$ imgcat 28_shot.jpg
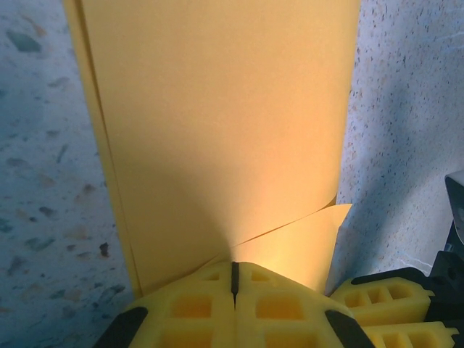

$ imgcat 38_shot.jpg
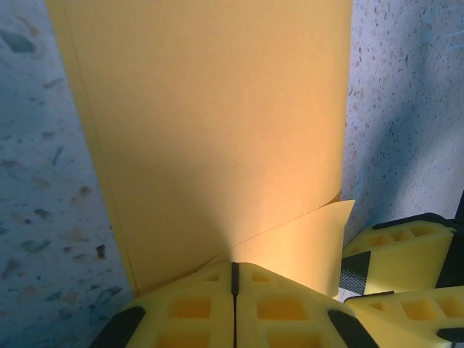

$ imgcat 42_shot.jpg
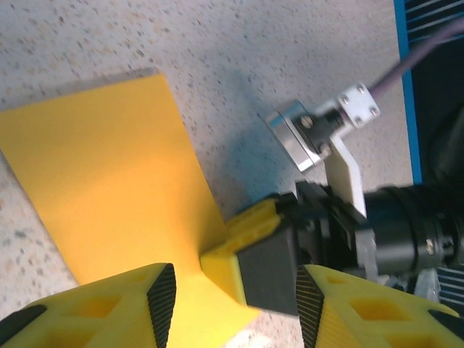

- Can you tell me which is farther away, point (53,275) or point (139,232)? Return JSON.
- {"answer": "point (139,232)"}
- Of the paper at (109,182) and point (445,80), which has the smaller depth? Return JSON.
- {"answer": "paper at (109,182)"}
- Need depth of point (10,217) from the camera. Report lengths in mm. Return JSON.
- {"answer_mm": 136}
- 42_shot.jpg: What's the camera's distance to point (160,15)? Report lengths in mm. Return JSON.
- {"answer_mm": 190}
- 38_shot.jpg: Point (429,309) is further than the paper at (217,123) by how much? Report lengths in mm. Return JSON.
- {"answer_mm": 37}
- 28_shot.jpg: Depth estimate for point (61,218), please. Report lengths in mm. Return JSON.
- {"answer_mm": 55}
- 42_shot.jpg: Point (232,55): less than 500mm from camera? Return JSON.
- {"answer": true}
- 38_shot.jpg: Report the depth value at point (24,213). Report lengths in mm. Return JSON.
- {"answer_mm": 51}
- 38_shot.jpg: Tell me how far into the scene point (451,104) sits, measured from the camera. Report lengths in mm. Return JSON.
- {"answer_mm": 250}
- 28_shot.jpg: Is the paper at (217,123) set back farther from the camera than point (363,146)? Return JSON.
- {"answer": false}
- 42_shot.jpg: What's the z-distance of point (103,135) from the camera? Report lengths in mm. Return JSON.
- {"answer_mm": 165}
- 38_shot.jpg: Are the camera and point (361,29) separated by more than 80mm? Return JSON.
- {"answer": true}
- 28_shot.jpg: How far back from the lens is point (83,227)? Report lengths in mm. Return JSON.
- {"answer_mm": 58}
